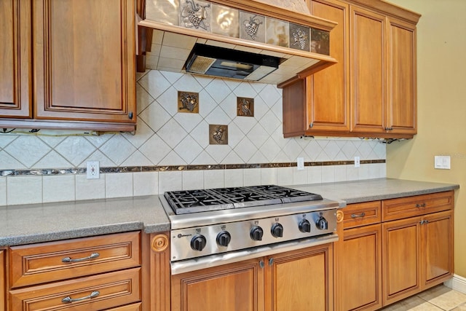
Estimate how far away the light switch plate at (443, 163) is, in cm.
223.2
